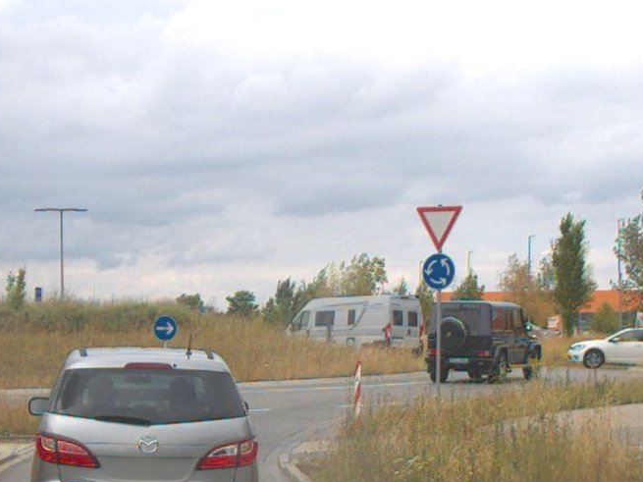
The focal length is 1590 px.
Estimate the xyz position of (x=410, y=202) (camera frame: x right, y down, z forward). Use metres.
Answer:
(1.50, -0.61, 27.64)

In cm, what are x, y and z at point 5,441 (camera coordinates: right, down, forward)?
(-485, 293, 2397)

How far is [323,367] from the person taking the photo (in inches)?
1622

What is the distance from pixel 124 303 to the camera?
149 ft

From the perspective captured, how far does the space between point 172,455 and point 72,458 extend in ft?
2.37

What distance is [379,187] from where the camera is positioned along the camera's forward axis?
91.0ft

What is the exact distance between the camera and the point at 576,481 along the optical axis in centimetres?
1323

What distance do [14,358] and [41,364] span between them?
79 centimetres

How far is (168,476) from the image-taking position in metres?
11.4

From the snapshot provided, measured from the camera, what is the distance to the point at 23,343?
41.0 meters

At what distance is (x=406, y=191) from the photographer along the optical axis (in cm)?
2744

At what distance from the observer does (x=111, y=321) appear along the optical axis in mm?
44355

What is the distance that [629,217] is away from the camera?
77553mm

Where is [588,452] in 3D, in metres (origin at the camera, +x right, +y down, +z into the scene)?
(2.24, 1.70, 13.61)
